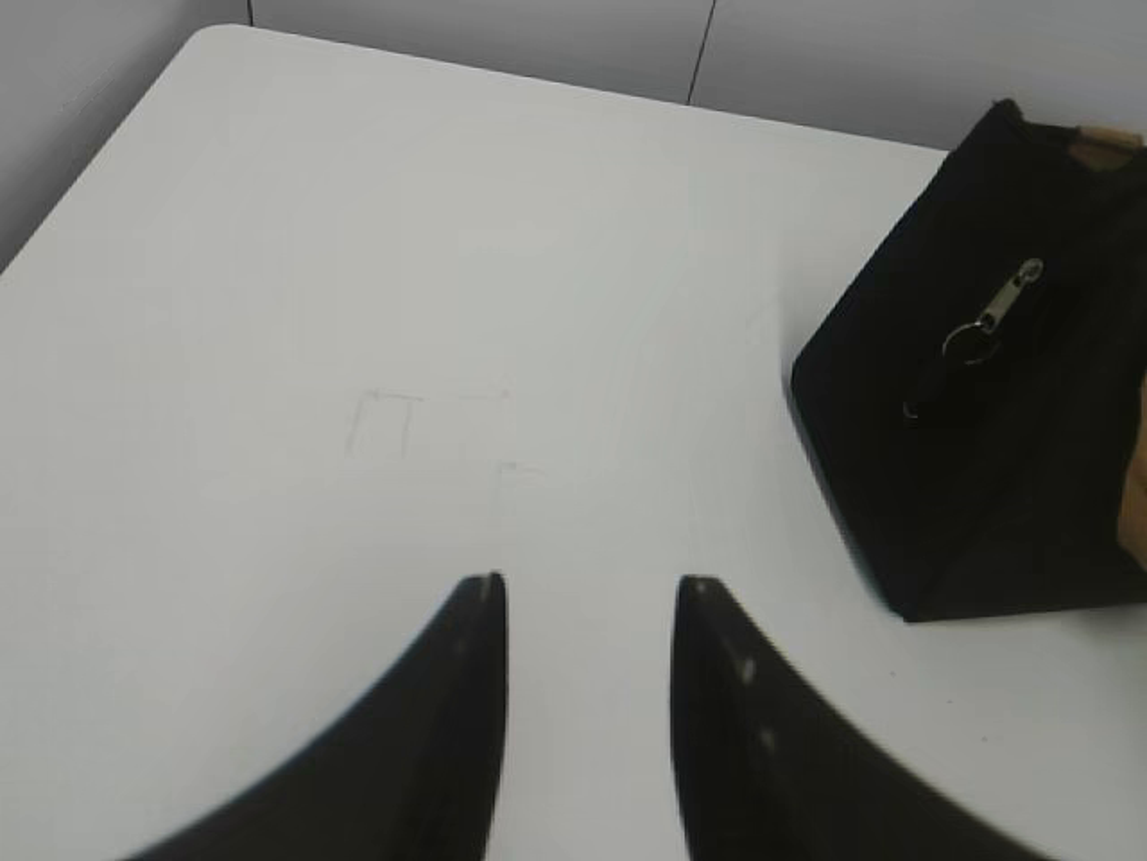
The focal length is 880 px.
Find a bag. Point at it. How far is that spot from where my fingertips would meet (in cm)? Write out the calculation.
Where the fingertips would meet: pixel (594, 643), depth ≈ 12.0 cm
Bag: pixel (965, 386), depth ≈ 36.4 cm
Forward = object depth − fingertip depth = 36.4 − 12.0 = 24.4 cm
Right of the fingertips ≈ 15.7 cm
Down from the fingertips ≈ -4.0 cm
Distance = √(forward² + right² + down²) = √(24.4² + 15.7² + (-4.0)²) = 29.3 cm
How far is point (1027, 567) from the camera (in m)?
0.38
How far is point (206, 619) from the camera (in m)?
0.34
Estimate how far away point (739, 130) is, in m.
0.66
